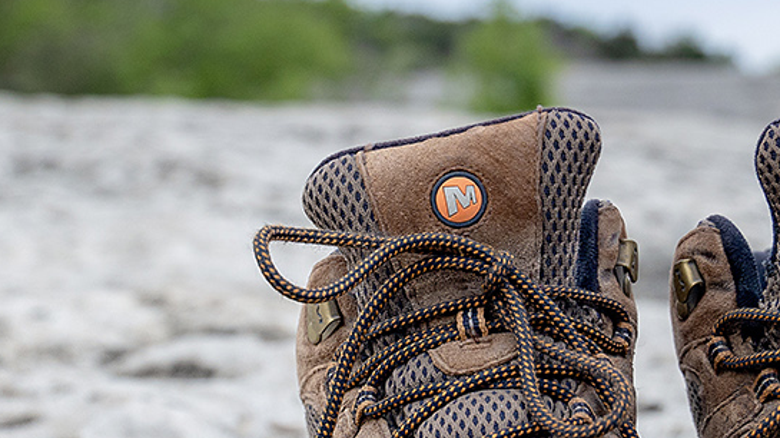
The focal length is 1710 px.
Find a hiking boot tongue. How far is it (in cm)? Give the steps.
Pixel: (471, 186)
Edges: (302, 195), (584, 186)
Size in pixels = √((584 - 302)² + (195 - 186)²) = 282 px
Actual size ≈ 8.6 cm
Distance from the camera = focal length · actual size / size in pixels = 1710 · 8.6 / 282 = 52.1 cm
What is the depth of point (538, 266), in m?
0.529
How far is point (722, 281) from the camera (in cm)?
56.9
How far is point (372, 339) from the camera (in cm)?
53.6
